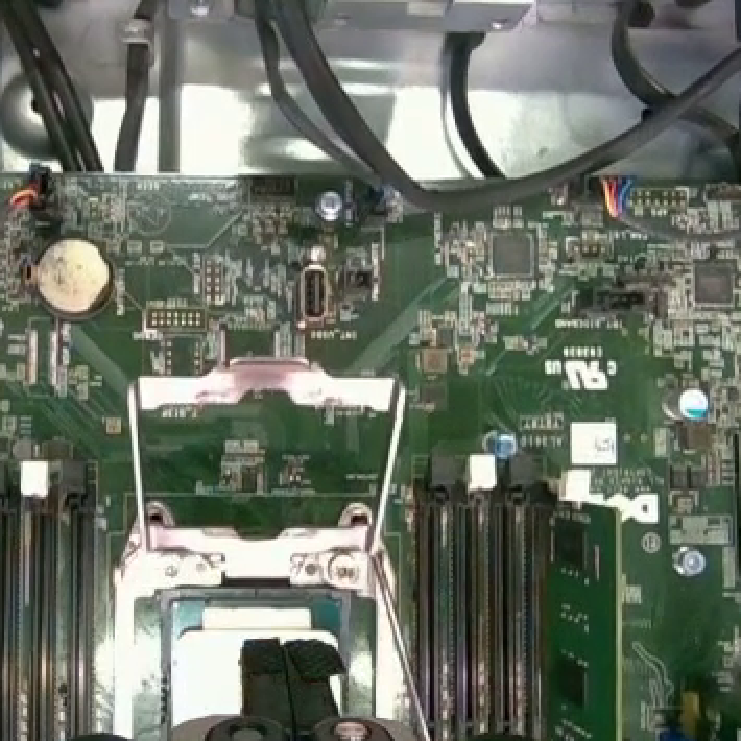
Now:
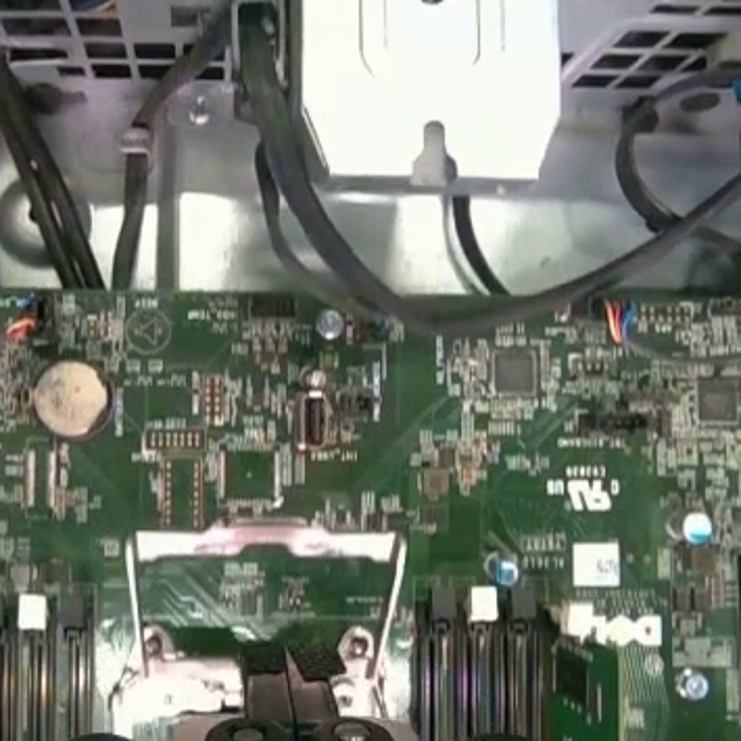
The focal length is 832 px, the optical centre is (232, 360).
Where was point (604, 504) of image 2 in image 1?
[601, 383]
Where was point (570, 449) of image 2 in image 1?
[567, 330]
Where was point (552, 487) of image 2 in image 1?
[549, 367]
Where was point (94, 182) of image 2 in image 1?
[96, 76]
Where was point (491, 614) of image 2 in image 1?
[490, 482]
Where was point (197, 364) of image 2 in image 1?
[198, 245]
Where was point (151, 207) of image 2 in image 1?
[152, 100]
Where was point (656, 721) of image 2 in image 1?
[653, 597]
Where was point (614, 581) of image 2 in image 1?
[612, 459]
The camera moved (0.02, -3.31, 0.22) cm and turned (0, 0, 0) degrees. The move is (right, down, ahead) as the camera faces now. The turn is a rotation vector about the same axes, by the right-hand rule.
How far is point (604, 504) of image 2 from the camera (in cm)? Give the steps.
Match in image 1: (601, 383)
Lens distortion: small
Corrected for the turn = (601, 383) rotated by (0, 0, 0) degrees = (601, 383)
Disparity in y = 383 - 504 = -121 px
Pixels from centre = 383 - 360 = 23 px
Depth = (focal length · move down - pixels from centre · move ahead) / disparity = (832 · (-3.31) - 23 · 0.22) / (-121) = (-2753.92 - 5.06) / (-121) = -2758.98 / (-121) = 22.8 cm
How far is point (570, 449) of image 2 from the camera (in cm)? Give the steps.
Match in image 1: (567, 330)
Lens distortion: small
Corrected for the turn = (567, 330) rotated by (0, 0, 0) degrees = (567, 330)
Disparity in y = 330 - 449 = -119 px
Pixels from centre = 330 - 360 = -30 px
Depth = (focal length · move down - pixels from centre · move ahead) / disparity = (832 · (-3.31) - (-30) · 0.22) / (-119) = (-2753.92 - (-6.6)) / (-119) = -2747.32 / (-119) = 23.1 cm
